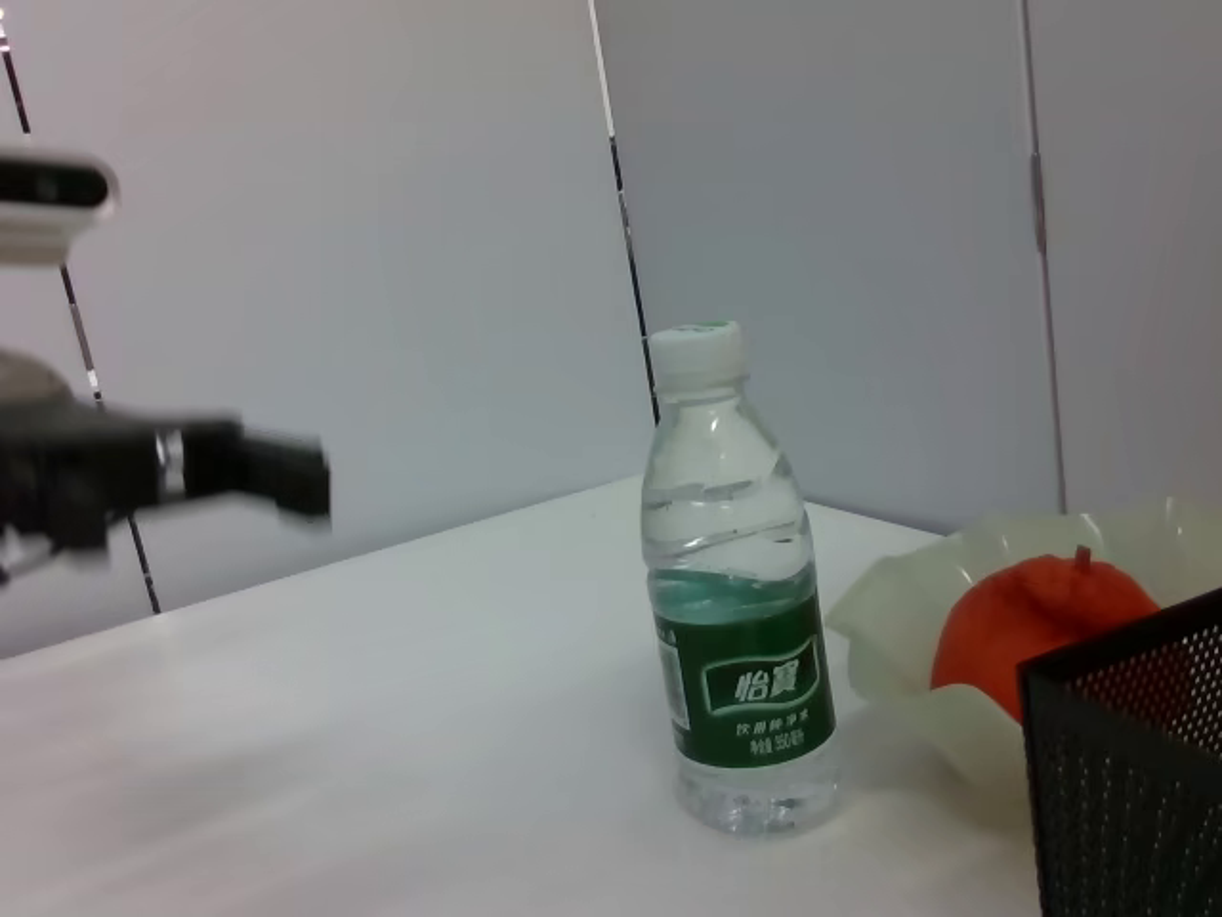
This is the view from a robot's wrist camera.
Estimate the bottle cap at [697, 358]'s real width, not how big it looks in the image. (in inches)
About 0.8 in, judging by the image.
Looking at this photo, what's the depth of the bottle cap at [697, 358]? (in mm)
I'd estimate 374 mm.
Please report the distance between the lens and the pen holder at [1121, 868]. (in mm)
Close to 243 mm.
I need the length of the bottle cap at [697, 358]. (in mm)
I'd say 31 mm.
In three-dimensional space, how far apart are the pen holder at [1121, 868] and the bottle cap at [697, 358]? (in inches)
It's about 7.6 in.
